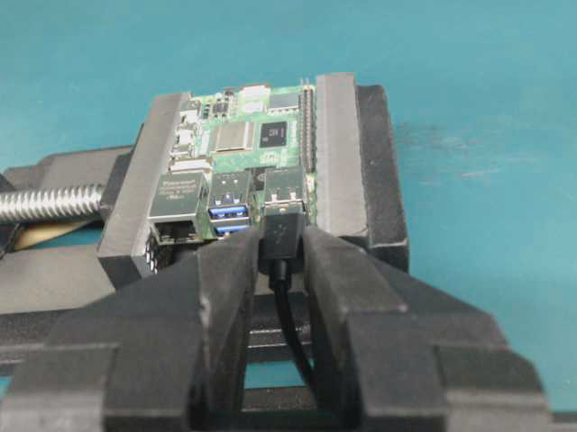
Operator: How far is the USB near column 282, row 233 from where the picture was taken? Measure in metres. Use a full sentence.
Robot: The depth of the USB near column 282, row 233 is 0.166 meters.
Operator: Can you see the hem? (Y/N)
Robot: N
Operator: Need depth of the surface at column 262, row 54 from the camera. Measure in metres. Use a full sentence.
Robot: The distance from the camera to the surface at column 262, row 54 comes out to 0.401 meters.
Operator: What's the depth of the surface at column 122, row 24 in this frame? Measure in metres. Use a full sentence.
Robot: The camera depth at the surface at column 122, row 24 is 0.481 meters.
